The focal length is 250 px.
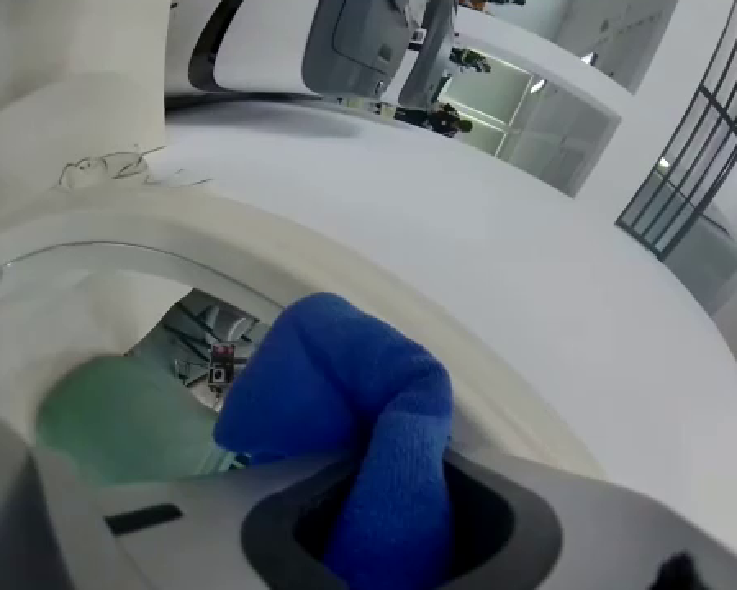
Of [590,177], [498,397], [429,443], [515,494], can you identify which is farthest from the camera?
[590,177]

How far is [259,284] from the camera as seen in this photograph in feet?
0.512

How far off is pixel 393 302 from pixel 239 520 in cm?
11.4

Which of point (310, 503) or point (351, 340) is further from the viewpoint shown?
point (351, 340)

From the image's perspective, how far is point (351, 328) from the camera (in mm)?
109

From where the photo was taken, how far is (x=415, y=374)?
9.8 centimetres

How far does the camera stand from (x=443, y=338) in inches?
4.80

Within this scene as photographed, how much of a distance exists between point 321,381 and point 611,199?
8.271 feet

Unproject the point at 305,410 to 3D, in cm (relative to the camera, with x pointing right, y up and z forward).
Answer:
(-2.9, -5.0, 10.3)

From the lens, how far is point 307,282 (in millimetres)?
137

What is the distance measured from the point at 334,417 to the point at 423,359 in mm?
46

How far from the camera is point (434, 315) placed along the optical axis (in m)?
0.134

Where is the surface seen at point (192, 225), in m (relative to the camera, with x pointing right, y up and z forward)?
(-0.123, 0.050, 0.158)

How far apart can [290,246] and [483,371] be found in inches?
5.26

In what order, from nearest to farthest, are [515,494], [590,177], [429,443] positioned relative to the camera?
[515,494], [429,443], [590,177]

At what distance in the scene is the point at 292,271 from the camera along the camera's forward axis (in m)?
0.141

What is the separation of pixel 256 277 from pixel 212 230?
0.047m

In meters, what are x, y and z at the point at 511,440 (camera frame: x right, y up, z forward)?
(0.061, -0.062, 0.085)

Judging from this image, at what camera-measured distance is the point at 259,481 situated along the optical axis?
66 mm

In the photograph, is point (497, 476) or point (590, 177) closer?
point (497, 476)

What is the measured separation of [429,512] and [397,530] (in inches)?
0.45

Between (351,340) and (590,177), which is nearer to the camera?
(351,340)

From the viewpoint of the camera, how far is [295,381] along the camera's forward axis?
0.106m
